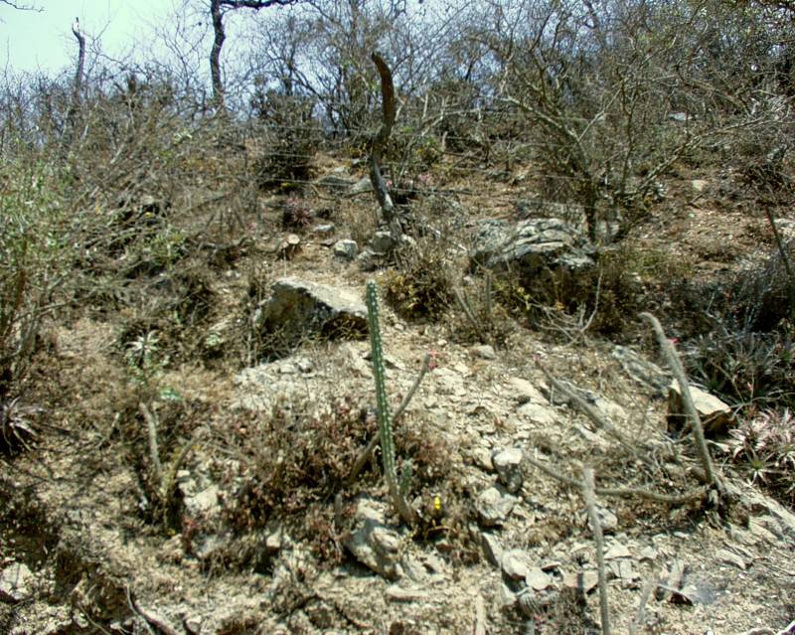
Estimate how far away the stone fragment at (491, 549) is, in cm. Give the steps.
Edge pixels: (482, 531), (499, 566)
True size ≈ 17.3 cm
Size in pixels = √((499 - 482)² + (566 - 531)²) = 39 px
Focal length ≈ 570 px
Depth = focal length × true size / size in pixels = 570 × 17.3 / 39 = 252.8 cm
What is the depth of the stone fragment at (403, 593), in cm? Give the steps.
Edge pixels: (384, 592), (427, 595)
True size ≈ 18.5 cm
Size in pixels = √((427 - 384)² + (595 - 592)²) = 43 px
Depth = focal length × true size / size in pixels = 570 × 18.5 / 43 = 245.2 cm
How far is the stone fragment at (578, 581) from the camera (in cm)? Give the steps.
Edge pixels: (562, 584), (597, 579)
True size ≈ 14.9 cm
Size in pixels = √((597 - 562)² + (584 - 579)²) = 35 px
Depth = focal length × true size / size in pixels = 570 × 14.9 / 35 = 242.7 cm
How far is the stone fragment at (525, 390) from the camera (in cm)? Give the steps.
Edge pixels: (513, 377), (541, 404)
True size ≈ 23.5 cm
Size in pixels = √((541 - 513)² + (404 - 377)²) = 39 px
Depth = focal length × true size / size in pixels = 570 × 23.5 / 39 = 343.5 cm
